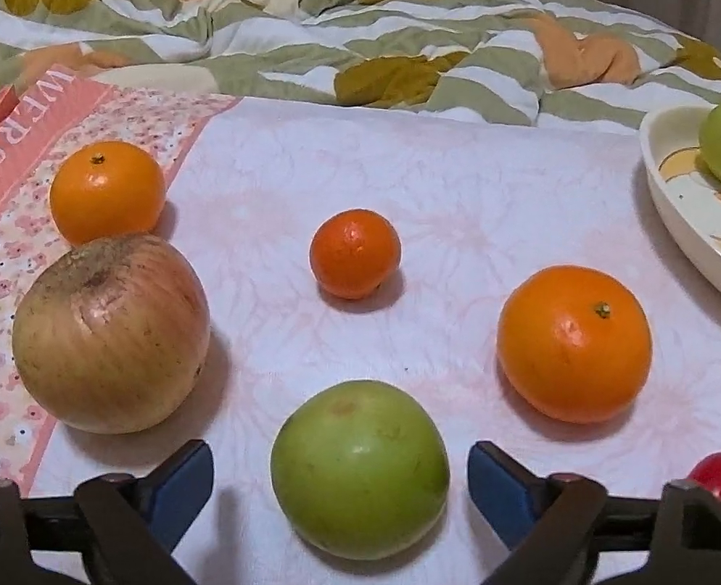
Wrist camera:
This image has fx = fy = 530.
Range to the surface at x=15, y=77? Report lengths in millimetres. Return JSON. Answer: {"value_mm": 739}
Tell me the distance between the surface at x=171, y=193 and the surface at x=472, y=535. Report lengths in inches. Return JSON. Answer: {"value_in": 9.0}
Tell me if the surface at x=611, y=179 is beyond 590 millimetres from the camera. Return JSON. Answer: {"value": false}
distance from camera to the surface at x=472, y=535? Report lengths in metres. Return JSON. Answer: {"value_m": 0.164}
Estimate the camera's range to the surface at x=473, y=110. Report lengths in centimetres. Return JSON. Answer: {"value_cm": 59.4}
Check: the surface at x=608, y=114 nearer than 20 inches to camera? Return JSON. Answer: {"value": false}
